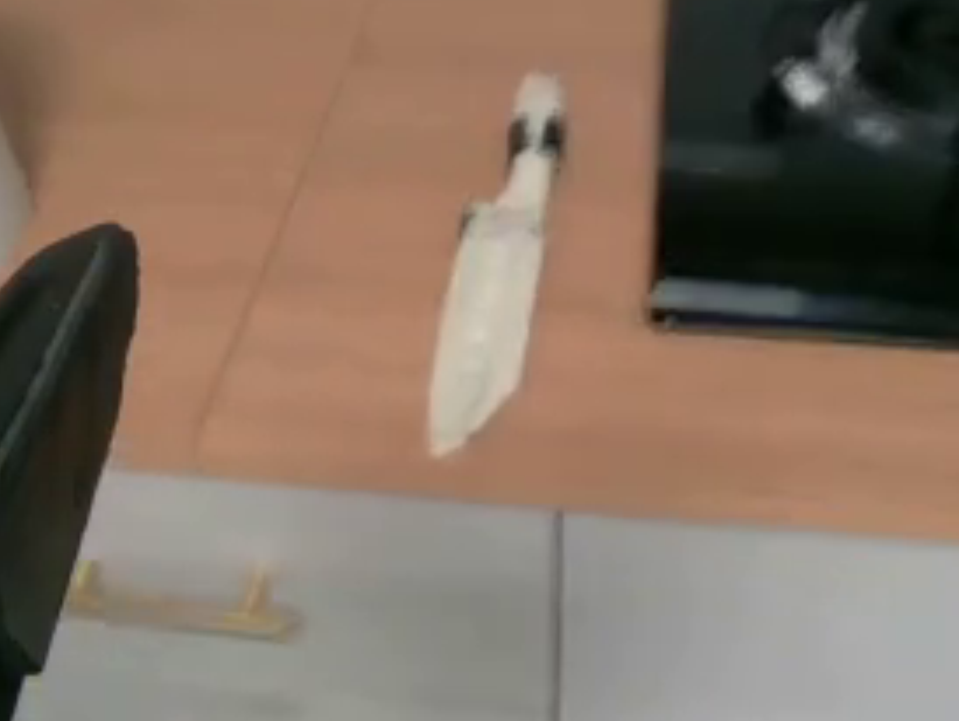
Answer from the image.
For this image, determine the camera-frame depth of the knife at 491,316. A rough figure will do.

Maybe 53 centimetres.

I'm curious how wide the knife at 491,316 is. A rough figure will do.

About 4 centimetres, judging by the image.

